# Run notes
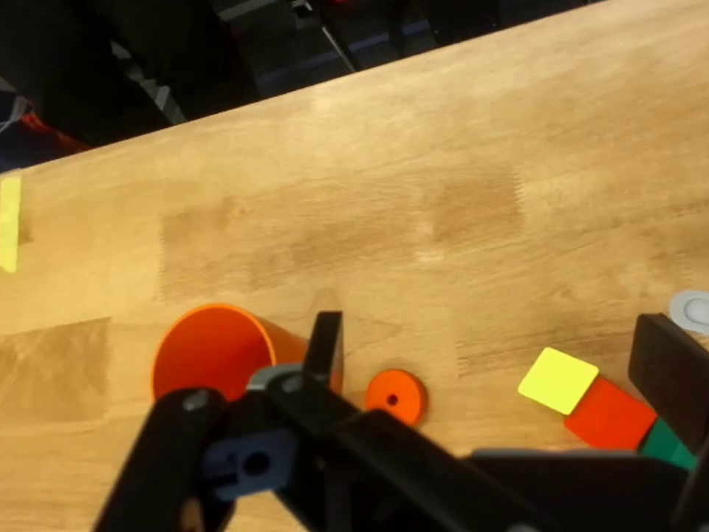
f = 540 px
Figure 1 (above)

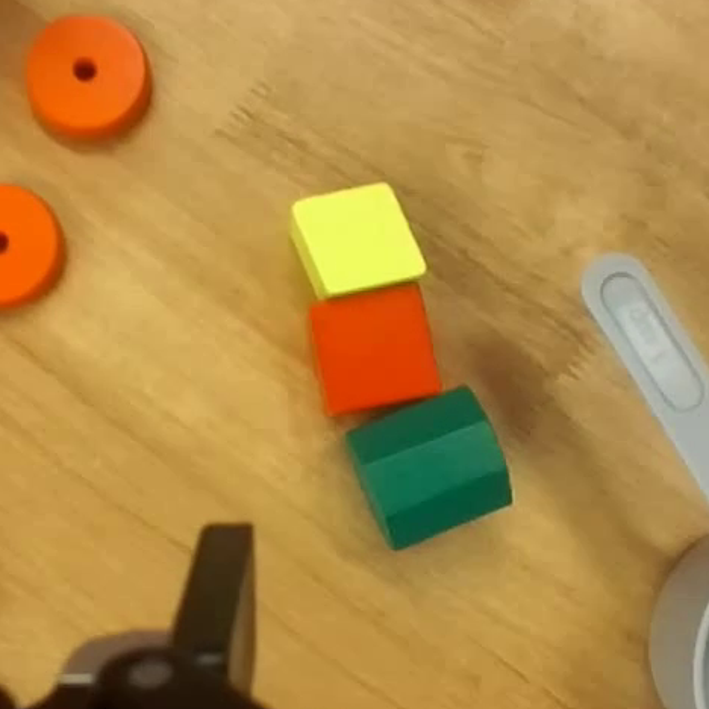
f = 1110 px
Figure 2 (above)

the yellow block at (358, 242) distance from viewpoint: 31.0 centimeters
